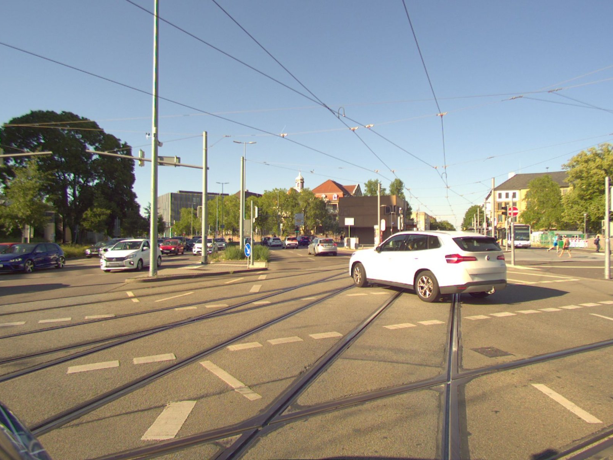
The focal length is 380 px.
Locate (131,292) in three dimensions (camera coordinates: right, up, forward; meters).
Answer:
(-5.14, -1.78, 11.32)

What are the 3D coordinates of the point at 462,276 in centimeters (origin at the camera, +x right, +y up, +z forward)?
(323, -93, 788)

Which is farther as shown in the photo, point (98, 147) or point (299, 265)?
point (98, 147)

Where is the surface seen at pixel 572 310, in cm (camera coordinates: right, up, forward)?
(571, -168, 817)

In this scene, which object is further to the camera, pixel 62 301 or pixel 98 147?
pixel 98 147

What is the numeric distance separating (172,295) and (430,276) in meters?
6.90

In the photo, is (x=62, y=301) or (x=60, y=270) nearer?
(x=62, y=301)

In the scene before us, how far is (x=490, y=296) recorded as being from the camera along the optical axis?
7.70m

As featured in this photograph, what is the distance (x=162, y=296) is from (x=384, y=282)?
20.0 feet

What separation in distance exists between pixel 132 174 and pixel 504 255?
2434 inches

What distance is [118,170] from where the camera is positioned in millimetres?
56009

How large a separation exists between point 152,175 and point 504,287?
11.8 meters

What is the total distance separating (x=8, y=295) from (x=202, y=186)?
11.2m

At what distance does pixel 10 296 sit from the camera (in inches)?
439

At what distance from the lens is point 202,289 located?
11905mm

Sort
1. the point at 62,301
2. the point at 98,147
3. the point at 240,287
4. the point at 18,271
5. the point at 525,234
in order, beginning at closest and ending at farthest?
the point at 62,301 < the point at 240,287 < the point at 18,271 < the point at 525,234 < the point at 98,147

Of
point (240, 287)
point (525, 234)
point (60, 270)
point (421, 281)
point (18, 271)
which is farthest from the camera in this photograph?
point (525, 234)

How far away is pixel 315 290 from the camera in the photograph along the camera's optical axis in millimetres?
11456

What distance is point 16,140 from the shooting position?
185 feet

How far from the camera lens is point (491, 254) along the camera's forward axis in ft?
25.7

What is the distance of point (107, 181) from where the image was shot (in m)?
55.7

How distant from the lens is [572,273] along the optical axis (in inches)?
696

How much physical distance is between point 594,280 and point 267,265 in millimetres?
17083
